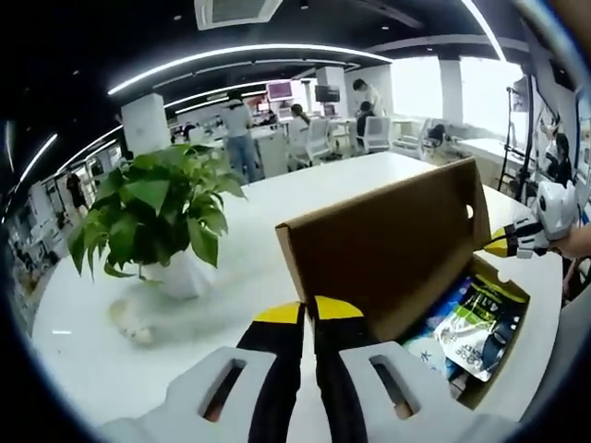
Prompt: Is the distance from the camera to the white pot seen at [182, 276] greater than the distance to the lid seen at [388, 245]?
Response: Yep

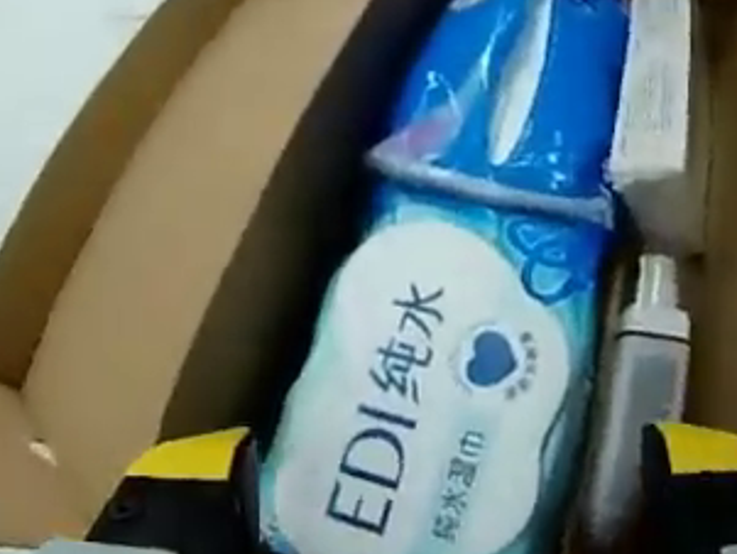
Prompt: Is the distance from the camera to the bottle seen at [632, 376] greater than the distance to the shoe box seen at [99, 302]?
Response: Nope

